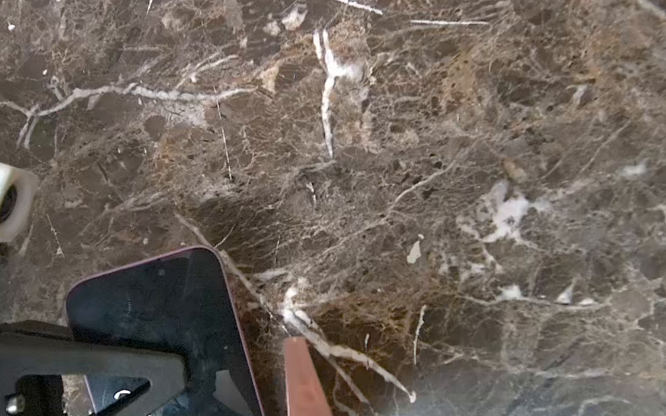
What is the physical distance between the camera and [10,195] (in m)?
0.176

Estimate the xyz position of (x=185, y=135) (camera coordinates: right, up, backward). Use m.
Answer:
(-0.093, 0.042, -0.255)

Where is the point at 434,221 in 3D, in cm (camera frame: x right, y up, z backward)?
(5.1, -0.7, -20.1)

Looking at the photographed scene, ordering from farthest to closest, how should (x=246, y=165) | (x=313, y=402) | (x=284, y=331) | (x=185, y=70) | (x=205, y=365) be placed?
(x=185, y=70) > (x=246, y=165) > (x=284, y=331) > (x=205, y=365) > (x=313, y=402)

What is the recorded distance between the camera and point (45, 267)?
27.9 cm

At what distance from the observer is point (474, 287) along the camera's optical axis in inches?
7.52

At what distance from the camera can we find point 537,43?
0.197 m

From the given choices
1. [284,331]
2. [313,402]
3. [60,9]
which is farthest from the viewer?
[60,9]

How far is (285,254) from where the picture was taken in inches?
8.82

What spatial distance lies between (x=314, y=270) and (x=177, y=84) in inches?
5.78

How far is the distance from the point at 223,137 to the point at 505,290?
0.178 meters

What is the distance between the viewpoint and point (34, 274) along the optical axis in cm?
28.2

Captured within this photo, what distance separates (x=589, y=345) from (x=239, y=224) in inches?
7.34

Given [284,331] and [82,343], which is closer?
[82,343]

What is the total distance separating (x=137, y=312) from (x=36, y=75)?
0.220 metres

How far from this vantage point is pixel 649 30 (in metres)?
0.182

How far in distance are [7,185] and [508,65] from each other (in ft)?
0.763

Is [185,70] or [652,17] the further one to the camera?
[185,70]

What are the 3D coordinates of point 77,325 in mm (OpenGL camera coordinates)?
(-122, -53, -189)

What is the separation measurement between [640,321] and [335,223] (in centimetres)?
14.5

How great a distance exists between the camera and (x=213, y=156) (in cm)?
24.7

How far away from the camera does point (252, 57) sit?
0.247m

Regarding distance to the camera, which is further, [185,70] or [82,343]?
[185,70]
